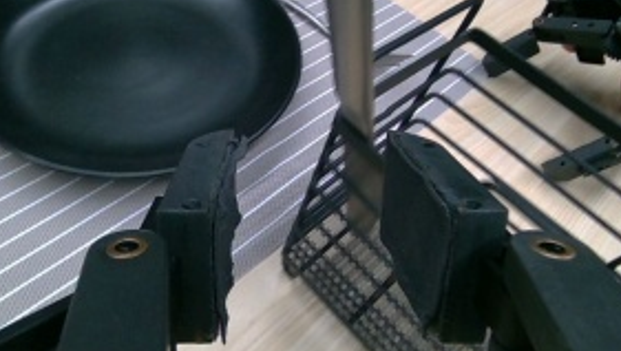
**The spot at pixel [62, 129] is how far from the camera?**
Depth: 26.4cm.

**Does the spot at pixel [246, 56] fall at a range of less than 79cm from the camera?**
Yes

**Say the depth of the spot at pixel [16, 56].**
28.3cm.

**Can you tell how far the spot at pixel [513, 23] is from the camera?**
42.0cm or so.

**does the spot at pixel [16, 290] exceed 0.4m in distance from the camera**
No

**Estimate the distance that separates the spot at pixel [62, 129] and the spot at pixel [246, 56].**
Straight line: 12.6cm.

